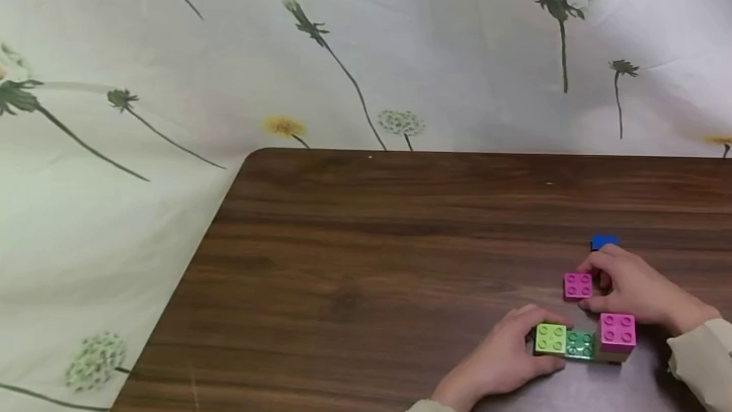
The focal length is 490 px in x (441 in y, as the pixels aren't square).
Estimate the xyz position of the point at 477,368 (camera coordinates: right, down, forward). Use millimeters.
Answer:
(107, 174, 473)

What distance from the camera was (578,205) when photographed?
2.007ft

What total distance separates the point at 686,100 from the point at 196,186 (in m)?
0.630

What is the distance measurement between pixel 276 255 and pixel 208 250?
10.0 centimetres

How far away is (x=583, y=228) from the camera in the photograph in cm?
59.4

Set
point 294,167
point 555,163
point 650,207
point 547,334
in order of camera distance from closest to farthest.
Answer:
1. point 547,334
2. point 650,207
3. point 555,163
4. point 294,167

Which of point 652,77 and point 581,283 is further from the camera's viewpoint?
point 581,283

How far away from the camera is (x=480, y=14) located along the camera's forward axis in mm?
468

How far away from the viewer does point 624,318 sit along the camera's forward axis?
433 mm

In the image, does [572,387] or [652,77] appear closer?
[652,77]

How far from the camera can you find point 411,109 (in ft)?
2.130

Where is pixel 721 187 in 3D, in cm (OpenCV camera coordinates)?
(47.2, -2.3, 56.6)

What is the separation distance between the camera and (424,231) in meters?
0.661

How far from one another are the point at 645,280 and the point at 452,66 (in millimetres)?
341

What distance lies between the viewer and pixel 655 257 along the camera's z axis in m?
0.544

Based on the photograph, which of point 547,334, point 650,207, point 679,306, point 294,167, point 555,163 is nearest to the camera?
point 679,306

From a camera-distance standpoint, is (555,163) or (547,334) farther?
(555,163)

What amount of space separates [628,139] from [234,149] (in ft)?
1.856

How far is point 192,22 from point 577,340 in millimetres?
566

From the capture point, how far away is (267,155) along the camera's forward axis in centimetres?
82.1

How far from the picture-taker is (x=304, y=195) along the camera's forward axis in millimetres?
758

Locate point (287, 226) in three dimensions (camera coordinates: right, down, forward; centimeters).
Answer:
(-10.4, 3.0, 72.8)

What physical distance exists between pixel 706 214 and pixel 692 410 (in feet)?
0.855
